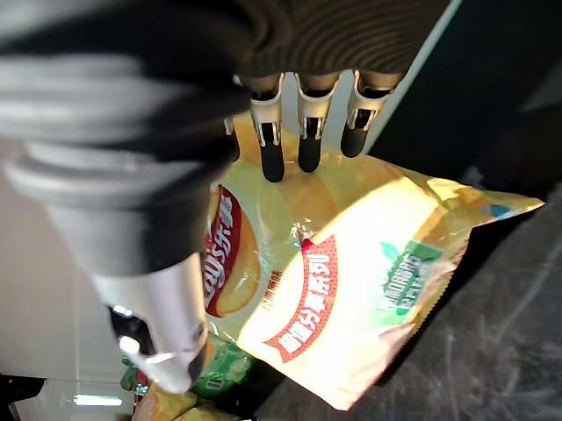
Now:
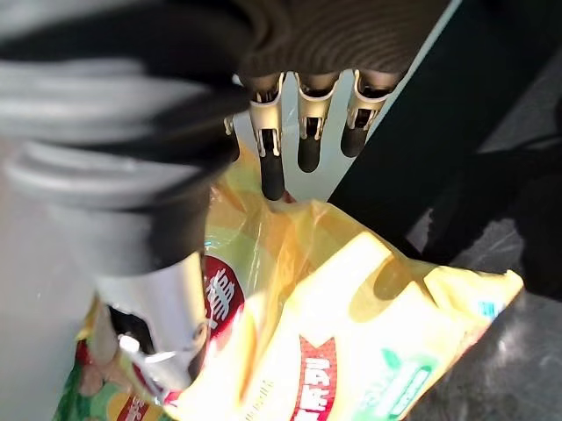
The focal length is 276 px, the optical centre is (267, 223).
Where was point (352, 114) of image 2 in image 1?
on the gripper
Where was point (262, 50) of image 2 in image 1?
on the gripper
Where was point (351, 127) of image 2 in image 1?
on the gripper
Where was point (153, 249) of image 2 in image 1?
on the gripper
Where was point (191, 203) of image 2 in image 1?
on the gripper
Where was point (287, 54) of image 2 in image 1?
on the gripper
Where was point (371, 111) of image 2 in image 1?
on the gripper
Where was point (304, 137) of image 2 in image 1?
on the gripper
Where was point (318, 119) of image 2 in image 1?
on the gripper
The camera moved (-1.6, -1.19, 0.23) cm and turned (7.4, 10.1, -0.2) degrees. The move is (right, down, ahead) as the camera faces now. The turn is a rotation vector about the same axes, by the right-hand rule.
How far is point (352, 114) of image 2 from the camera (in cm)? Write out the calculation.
Match in image 1: it moves with the camera, so can't triangulate
Estimated depth ≈ 13.5 cm
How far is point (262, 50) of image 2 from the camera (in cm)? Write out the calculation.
Match in image 1: it moves with the camera, so can't triangulate
Estimated depth ≈ 6.4 cm
